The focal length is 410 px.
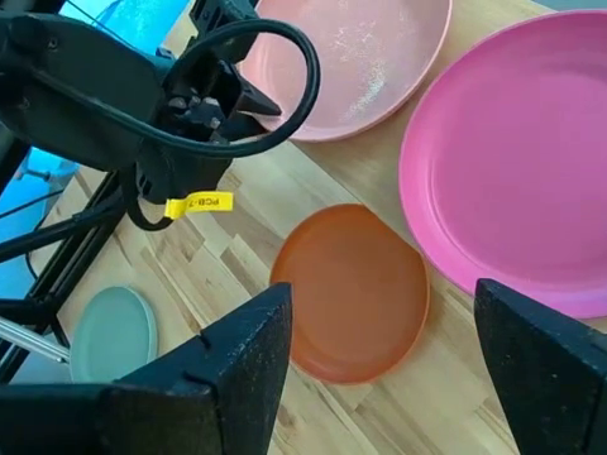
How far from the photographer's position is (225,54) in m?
0.270

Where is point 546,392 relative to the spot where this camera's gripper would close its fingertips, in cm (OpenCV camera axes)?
(2.1, 1.1, -3.9)

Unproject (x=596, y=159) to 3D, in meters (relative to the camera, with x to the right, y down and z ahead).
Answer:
(0.181, -0.042, 0.235)

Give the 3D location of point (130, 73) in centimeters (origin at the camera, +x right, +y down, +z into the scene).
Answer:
(-8.3, -7.5, 20.7)

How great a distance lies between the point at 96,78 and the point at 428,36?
24.6cm

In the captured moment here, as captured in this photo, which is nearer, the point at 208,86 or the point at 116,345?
the point at 208,86

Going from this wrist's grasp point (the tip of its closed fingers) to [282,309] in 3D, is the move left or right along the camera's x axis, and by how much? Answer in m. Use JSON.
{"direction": "left", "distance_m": 0.026}

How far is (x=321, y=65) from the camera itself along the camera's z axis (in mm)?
376

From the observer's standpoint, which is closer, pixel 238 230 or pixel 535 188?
pixel 535 188

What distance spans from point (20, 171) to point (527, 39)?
104.7 centimetres

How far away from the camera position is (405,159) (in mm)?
289

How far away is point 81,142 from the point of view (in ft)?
0.653

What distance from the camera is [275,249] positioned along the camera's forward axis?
1.796 feet

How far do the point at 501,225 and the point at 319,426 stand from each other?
0.328 metres

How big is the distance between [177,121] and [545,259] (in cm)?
24.0

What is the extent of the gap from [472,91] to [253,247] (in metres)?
0.363

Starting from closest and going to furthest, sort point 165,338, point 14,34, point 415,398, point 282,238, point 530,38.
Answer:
1. point 14,34
2. point 530,38
3. point 415,398
4. point 282,238
5. point 165,338

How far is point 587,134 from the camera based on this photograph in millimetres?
240

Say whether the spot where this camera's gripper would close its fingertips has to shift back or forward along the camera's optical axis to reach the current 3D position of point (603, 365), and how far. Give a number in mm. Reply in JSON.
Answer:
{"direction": "back", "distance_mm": 50}

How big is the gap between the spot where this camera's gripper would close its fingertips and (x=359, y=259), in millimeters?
361

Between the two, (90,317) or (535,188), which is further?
(90,317)

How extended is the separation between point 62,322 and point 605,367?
85.5 centimetres

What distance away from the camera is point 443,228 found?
0.899ft

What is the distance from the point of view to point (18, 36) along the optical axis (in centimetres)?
16.9

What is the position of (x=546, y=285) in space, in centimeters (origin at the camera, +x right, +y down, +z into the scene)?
(14.8, 3.5, 23.4)

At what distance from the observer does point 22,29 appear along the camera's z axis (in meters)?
0.170

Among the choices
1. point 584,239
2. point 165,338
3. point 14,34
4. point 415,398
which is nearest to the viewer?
point 14,34
